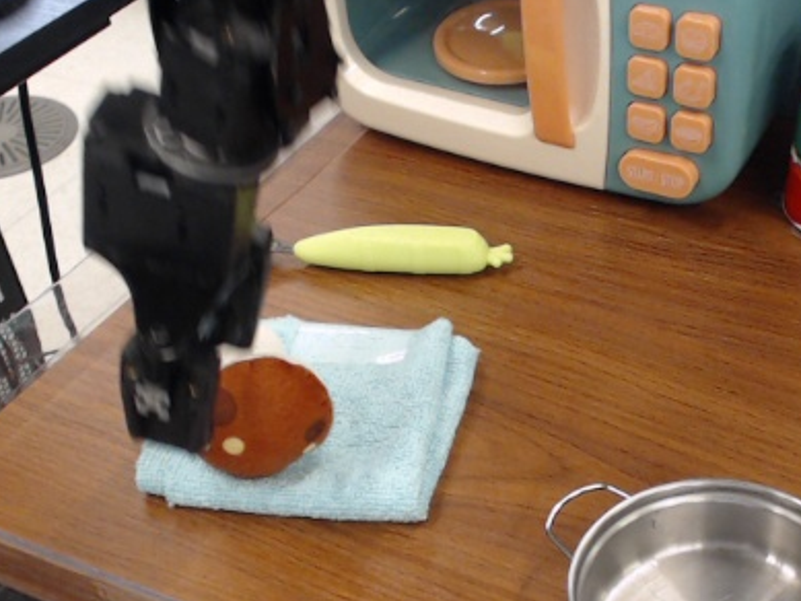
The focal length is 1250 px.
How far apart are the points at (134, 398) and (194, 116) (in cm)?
9.5
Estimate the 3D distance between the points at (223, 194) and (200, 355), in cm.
5.3
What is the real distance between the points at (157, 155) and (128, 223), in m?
0.03
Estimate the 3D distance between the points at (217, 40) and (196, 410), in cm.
11.8
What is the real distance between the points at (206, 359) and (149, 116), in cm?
7.5
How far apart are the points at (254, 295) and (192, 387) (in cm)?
7.0
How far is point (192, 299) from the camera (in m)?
0.39
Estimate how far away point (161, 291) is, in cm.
39.2
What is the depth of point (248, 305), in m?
0.46
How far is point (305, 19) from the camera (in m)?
0.35
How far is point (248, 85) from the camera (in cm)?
35.2
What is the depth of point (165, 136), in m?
0.37
